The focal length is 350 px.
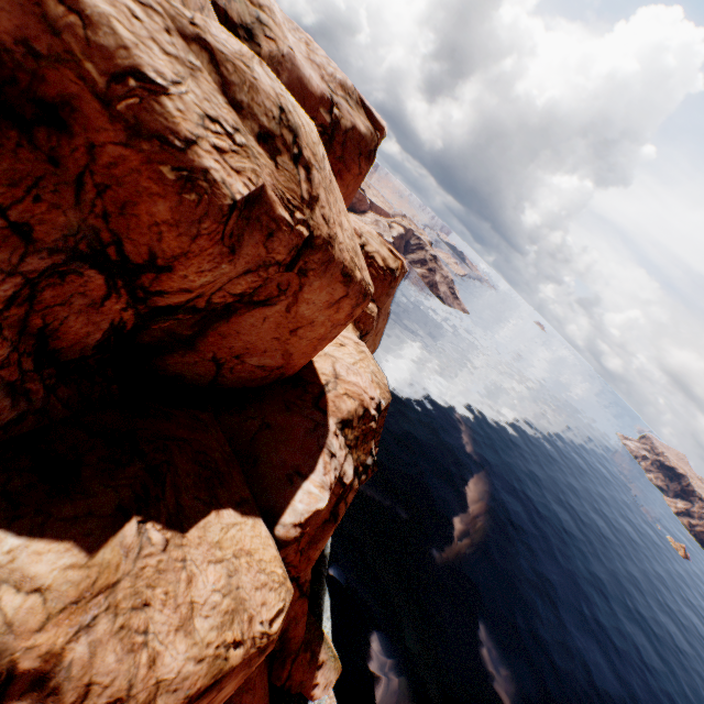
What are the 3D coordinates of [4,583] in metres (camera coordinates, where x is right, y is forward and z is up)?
(-6.82, 6.92, -4.55)

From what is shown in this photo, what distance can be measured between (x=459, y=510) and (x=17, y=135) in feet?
181

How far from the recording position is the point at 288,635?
72.7 feet

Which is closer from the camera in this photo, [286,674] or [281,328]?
[281,328]

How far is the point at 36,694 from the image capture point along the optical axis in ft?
22.9

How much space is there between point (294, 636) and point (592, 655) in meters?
49.2

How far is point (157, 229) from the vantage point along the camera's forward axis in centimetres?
905

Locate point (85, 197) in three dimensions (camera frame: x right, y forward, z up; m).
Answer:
(-6.40, 8.45, 3.71)

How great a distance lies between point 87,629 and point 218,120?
13291 mm

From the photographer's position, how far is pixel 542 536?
6078cm

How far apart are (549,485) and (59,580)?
90.5 metres

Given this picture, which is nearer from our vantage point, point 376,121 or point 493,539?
point 376,121

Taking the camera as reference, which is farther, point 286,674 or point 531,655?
point 531,655

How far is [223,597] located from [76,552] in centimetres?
528

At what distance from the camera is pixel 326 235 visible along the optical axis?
15148 millimetres

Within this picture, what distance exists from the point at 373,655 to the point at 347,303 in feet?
95.5

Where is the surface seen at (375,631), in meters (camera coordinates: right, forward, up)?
(2.03, 30.16, -23.98)

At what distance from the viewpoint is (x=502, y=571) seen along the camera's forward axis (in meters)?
46.9

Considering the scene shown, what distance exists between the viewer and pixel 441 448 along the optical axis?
193 feet

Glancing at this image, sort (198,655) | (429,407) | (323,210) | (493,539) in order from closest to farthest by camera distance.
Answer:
(198,655) < (323,210) < (493,539) < (429,407)

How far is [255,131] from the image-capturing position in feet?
38.2

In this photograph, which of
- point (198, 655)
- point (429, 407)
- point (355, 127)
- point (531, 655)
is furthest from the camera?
point (429, 407)

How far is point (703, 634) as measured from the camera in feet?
255
